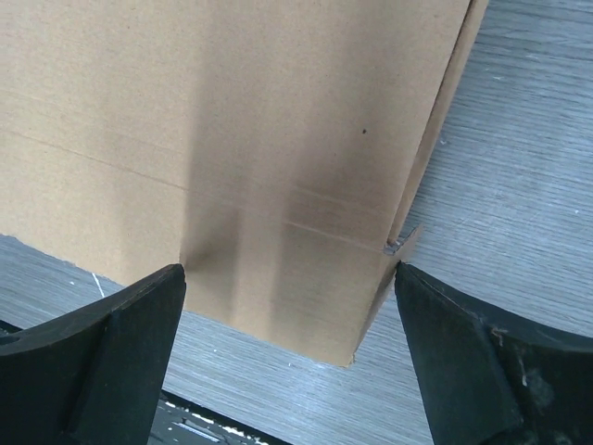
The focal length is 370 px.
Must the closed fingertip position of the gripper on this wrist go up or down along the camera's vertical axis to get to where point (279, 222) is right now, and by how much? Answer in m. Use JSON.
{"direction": "up", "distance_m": 0.020}

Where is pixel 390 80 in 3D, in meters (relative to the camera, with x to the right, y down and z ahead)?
(0.029, -0.043, 0.106)

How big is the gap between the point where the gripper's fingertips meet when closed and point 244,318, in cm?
2.8

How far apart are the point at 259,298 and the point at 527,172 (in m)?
0.14

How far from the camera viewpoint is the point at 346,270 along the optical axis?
0.433 feet

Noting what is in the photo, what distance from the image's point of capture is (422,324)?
0.12 metres

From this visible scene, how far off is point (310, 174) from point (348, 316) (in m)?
0.06

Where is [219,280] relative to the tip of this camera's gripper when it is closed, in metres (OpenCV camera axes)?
(-0.028, 0.004, 0.000)

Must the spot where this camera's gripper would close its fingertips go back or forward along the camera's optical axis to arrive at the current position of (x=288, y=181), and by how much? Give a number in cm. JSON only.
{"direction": "back", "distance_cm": 2.4}

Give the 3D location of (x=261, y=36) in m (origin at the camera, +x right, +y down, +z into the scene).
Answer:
(-0.009, -0.060, 0.113)

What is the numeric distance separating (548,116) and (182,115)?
158mm

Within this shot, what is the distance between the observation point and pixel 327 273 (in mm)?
135

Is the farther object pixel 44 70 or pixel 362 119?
pixel 44 70

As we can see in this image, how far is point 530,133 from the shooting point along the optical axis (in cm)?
16.6

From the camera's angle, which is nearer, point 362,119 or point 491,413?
point 491,413

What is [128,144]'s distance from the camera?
5.50 inches

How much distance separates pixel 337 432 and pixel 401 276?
6.63 inches

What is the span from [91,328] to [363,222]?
8.5 centimetres

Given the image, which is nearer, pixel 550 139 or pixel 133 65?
pixel 133 65

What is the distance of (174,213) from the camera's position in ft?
0.47

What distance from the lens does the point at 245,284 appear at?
5.77 inches

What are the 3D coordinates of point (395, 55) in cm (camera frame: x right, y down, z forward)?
(3.0, -4.9, 10.4)

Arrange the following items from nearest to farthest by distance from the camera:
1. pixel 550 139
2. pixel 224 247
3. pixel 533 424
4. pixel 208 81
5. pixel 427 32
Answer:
pixel 533 424
pixel 427 32
pixel 208 81
pixel 224 247
pixel 550 139

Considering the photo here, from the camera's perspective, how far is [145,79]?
0.425 ft

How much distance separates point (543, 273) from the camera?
7.22 inches

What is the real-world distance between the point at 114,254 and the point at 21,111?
70mm

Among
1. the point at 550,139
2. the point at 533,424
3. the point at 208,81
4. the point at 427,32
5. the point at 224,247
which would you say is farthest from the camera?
the point at 550,139
